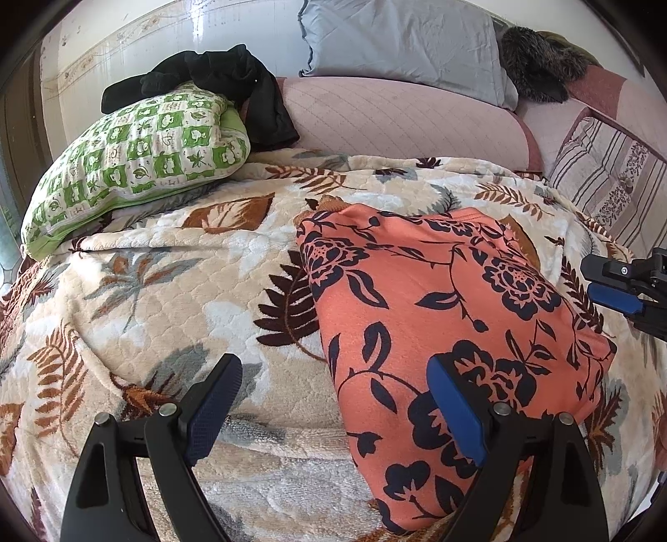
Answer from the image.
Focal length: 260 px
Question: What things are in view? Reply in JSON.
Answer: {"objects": ["leaf-patterned blanket", "orange floral fabric", "green checked pillow", "black cloth", "grey pillow", "pink quilted cushion", "striped cushion", "dark furry item", "gripper jaws"]}

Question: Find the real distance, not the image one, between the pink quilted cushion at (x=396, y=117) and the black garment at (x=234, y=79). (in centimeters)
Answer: approx. 33.7 cm

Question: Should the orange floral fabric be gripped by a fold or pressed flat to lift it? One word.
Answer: Fold

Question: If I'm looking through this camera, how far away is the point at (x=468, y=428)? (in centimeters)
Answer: approx. 6.4 cm

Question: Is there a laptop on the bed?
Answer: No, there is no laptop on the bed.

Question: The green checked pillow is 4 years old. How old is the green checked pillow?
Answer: The green checked pillow is 4 years old.

